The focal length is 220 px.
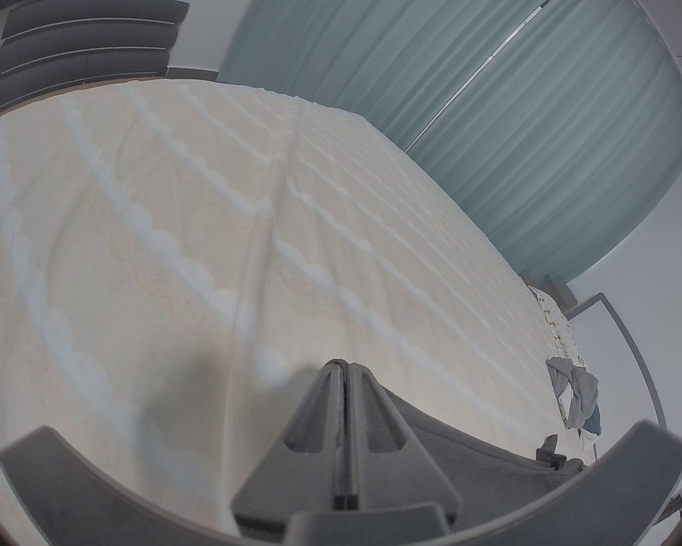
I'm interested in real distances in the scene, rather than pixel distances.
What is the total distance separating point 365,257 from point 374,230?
2.44 inches

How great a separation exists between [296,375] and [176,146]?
8.59 inches

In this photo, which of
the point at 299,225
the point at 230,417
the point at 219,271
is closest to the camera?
the point at 230,417

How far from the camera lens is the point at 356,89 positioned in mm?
1098

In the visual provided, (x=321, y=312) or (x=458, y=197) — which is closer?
(x=321, y=312)

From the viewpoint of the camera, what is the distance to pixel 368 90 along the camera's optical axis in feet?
3.553

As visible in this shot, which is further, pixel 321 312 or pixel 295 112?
pixel 295 112

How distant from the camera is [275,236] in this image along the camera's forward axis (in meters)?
0.164

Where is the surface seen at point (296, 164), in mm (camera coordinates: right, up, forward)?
(-57, 137, 251)

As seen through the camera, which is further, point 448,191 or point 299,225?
point 448,191

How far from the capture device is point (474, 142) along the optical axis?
103.8cm

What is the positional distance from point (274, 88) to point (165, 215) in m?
1.875

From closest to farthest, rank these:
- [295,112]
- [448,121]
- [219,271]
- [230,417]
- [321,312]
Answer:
[230,417] → [219,271] → [321,312] → [295,112] → [448,121]

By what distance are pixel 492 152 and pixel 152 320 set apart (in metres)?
1.587

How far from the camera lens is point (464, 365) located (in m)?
0.218

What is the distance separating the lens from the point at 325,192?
0.831 ft

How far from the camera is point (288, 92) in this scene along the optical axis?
1.272m

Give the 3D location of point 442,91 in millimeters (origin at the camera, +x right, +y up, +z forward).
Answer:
(604, 1058, 944)

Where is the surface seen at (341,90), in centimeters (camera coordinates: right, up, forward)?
(0.1, 119.3, 113.7)

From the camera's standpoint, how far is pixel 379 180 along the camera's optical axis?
40.6 centimetres

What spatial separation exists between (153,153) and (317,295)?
0.185 metres

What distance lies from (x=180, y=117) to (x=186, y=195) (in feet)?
0.447

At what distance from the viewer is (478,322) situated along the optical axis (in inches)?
12.10
